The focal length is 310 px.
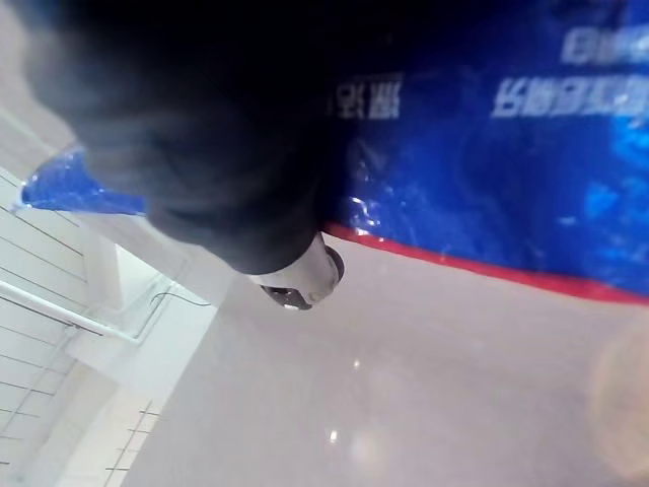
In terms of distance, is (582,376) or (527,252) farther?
(582,376)

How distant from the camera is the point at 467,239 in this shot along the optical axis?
0.208 feet

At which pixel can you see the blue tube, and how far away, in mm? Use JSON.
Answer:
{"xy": [487, 151], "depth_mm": 56}

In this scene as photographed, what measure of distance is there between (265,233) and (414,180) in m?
0.04

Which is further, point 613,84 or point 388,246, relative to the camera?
point 388,246

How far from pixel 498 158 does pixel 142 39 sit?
6.2 centimetres

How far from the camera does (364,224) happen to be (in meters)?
0.07

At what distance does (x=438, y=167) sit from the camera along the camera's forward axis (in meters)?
0.06

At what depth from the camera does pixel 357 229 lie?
74 mm

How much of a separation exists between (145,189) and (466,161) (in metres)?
0.07

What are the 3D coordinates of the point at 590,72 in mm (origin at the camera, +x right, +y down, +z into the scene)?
(42, -28, 46)

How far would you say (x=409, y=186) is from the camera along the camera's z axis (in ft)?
0.19

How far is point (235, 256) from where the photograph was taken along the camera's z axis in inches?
3.18

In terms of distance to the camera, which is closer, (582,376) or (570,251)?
(570,251)

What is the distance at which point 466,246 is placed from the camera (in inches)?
2.53

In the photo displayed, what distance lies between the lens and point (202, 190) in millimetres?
63

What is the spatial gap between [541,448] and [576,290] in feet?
4.19

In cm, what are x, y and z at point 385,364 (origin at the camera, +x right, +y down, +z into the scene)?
(21.3, 33.7, 93.4)
